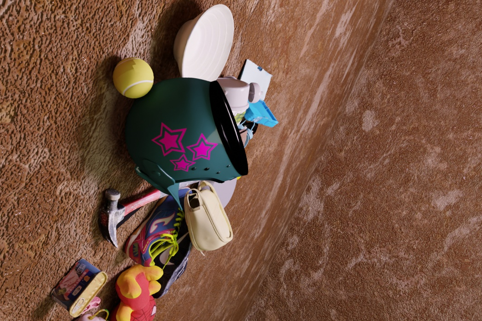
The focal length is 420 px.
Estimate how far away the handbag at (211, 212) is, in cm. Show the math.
Endpoints: (200, 181), (225, 245)
True size ~ 18.0 cm
Size in the image = sqrt((225 - 200)**2 + (245 - 181)**2) = 69 px
Distance from the camera = focal length * true size / size in the image = 420 * 18.0 / 69 = 109.6 cm
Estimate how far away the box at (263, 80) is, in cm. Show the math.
Endpoints: (252, 61), (261, 124)
True size ~ 18.6 cm
Size in the image = sqrt((261 - 252)**2 + (124 - 61)**2) = 64 px
Distance from the camera = focal length * true size / size in the image = 420 * 18.6 / 64 = 122.1 cm
